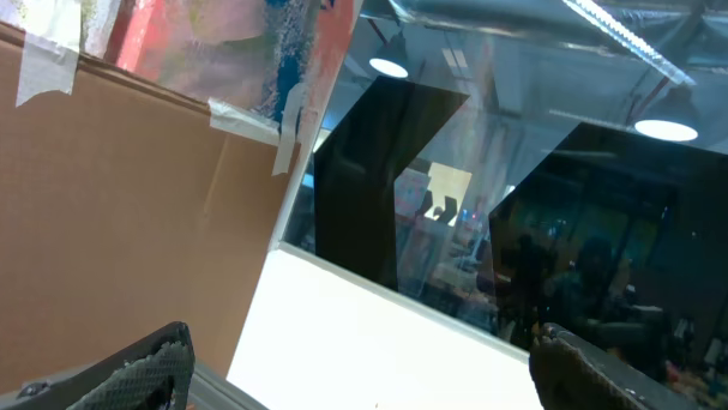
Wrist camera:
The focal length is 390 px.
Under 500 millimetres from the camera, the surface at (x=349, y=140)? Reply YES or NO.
NO
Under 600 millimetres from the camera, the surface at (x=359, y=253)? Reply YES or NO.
NO
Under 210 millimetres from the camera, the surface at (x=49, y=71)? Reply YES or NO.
NO
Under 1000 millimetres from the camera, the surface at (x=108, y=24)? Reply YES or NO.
YES
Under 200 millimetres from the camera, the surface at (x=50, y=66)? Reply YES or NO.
NO
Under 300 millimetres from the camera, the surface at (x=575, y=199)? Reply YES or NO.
NO
